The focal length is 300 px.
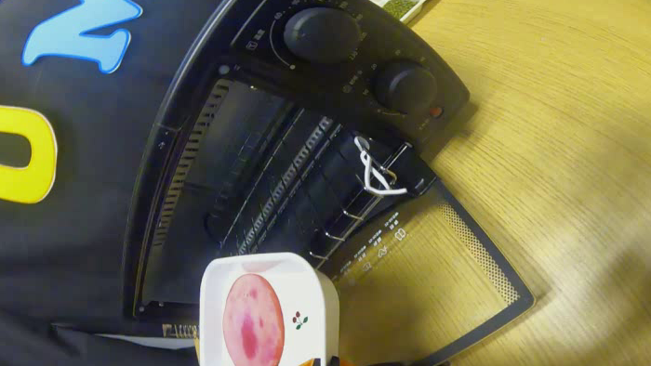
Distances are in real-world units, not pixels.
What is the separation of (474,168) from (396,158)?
5.5 cm

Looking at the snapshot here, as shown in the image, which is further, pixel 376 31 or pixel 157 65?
pixel 157 65

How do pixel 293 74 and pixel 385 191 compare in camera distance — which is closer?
pixel 293 74

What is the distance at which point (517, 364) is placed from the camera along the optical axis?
0.383 ft

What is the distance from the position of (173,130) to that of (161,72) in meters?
0.480

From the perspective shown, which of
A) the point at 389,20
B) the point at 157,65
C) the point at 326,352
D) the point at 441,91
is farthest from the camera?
the point at 157,65

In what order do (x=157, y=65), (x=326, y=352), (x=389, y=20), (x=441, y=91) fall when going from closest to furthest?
(x=326, y=352) → (x=389, y=20) → (x=441, y=91) → (x=157, y=65)

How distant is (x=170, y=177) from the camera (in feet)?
0.550

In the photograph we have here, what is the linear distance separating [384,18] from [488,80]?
112 millimetres

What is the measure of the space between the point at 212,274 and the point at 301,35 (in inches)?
7.55

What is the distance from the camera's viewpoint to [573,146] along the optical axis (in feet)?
0.453

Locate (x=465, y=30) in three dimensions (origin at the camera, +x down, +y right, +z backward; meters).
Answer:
(-0.178, 0.128, -0.227)

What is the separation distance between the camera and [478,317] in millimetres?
147

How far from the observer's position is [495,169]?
0.177 meters

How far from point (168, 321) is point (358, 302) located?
186 mm

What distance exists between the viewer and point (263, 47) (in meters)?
0.133

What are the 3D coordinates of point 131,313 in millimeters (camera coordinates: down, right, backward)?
(127, -184, -209)

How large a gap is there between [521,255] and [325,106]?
15.3 cm

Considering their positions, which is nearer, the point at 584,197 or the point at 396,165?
the point at 584,197

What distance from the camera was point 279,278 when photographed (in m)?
0.172

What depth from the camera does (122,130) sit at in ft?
1.681

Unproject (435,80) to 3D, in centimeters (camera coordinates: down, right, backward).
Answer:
(-7.6, 6.6, -16.7)

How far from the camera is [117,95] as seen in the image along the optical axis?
18.55 inches
